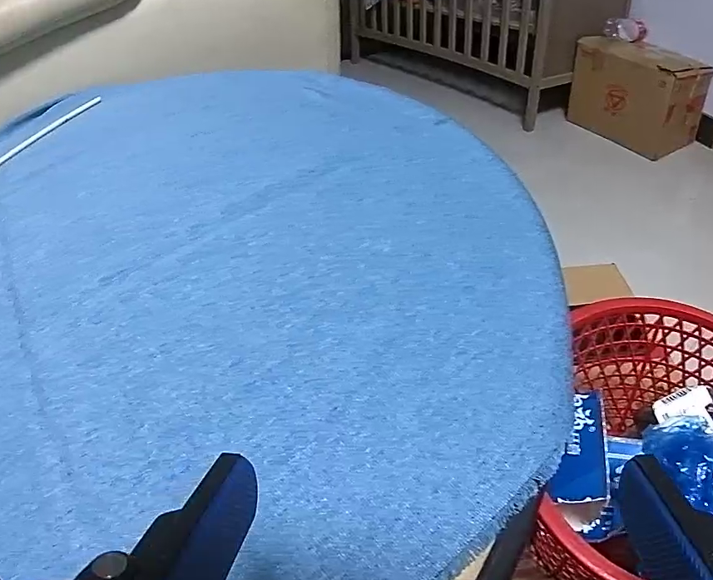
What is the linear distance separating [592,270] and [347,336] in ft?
1.317

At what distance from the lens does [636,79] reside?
1.586 meters

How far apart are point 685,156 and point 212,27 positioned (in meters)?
1.851

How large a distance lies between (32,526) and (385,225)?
283mm

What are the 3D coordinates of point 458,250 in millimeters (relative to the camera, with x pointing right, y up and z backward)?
(64, 26, -321)

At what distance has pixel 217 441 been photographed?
0.227 meters

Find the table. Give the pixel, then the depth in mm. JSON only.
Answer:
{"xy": [185, 292], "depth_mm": 309}

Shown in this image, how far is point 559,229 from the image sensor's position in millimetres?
1364

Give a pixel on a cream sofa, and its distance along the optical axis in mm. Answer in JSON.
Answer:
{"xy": [103, 19], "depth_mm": 640}

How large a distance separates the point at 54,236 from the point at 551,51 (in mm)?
1825

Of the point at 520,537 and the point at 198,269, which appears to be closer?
the point at 520,537

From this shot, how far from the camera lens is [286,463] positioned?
8.52 inches

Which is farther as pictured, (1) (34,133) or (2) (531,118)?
(2) (531,118)

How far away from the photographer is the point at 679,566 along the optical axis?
2.58 inches

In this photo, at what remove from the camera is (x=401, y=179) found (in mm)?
393

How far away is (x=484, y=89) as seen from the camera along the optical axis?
82.82 inches

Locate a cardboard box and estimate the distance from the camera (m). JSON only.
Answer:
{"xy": [637, 97], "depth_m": 1.616}

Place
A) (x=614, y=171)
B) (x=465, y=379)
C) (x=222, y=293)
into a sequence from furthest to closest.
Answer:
(x=614, y=171)
(x=222, y=293)
(x=465, y=379)

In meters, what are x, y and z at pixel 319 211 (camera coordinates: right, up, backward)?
(-0.028, 0.056, -0.365)

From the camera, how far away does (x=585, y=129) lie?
6.192 ft
